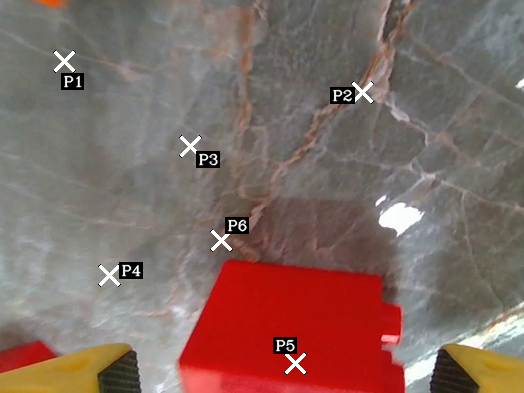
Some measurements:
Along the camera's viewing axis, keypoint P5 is 3 inches out.
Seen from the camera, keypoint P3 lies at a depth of 3 inches.
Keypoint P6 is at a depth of 4 inches.
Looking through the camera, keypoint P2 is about 3 inches away.
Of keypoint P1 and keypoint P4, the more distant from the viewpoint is keypoint P4.
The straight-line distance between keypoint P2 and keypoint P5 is 2 inches.
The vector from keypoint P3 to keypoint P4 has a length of 2 inches.
